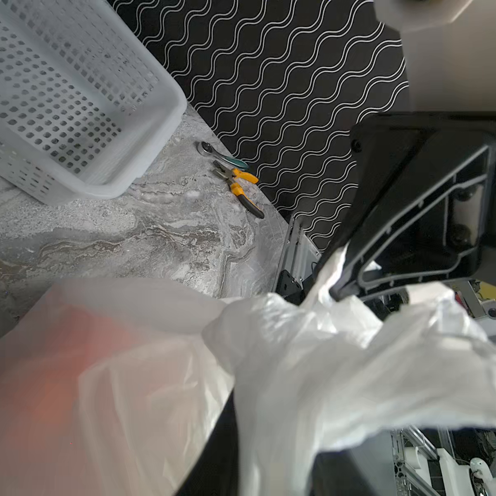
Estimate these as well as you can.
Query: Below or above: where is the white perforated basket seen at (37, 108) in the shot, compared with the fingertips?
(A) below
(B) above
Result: B
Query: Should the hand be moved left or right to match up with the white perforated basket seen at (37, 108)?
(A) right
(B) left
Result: B
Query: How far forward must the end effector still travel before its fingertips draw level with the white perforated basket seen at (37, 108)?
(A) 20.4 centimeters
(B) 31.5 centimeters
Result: B
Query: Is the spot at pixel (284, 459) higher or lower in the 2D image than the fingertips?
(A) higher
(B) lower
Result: B
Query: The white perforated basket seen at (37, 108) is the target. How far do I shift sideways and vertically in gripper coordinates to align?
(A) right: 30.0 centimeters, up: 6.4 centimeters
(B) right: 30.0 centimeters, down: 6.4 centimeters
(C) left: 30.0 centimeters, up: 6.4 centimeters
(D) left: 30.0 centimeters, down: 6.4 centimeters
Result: C
